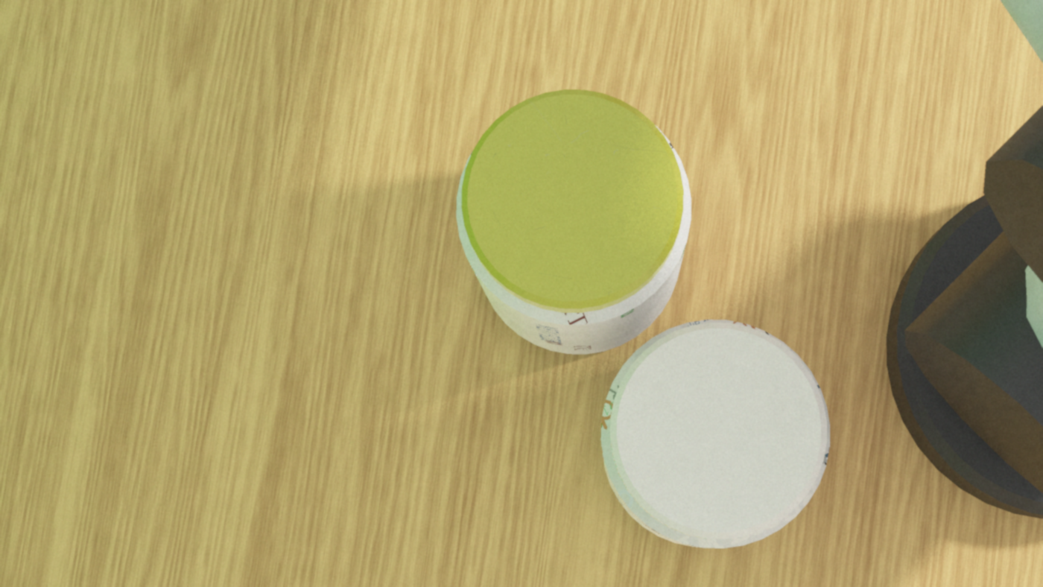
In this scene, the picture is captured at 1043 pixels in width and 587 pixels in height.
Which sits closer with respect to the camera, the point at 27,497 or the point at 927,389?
the point at 927,389

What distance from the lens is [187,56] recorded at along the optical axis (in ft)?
2.410

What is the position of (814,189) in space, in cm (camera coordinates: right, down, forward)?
(10.6, -3.8, 71.8)

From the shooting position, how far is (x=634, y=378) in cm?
60.2

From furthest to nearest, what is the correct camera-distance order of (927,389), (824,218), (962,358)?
1. (824,218)
2. (927,389)
3. (962,358)

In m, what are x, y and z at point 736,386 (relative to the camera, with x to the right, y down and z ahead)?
(0.065, 0.028, 0.600)

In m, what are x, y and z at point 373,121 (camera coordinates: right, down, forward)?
(-0.054, -0.063, 0.729)

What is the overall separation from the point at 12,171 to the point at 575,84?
0.211 m

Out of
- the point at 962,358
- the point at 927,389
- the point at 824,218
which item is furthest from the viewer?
the point at 824,218

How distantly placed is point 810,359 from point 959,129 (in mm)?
100

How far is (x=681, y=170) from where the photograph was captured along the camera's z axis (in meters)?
0.614

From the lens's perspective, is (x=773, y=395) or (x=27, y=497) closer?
(x=773, y=395)

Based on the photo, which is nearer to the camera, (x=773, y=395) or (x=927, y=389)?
(x=773, y=395)

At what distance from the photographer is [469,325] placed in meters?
0.718

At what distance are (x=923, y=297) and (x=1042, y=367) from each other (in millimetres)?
114

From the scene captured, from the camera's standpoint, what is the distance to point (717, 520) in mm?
596

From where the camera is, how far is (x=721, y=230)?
28.25 inches

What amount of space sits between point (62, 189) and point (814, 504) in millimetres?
297

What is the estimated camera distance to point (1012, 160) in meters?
0.393

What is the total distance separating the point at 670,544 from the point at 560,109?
18.4 cm

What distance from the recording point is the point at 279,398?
71.7 centimetres

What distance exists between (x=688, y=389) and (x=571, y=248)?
5.6cm

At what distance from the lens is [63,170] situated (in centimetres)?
73.2
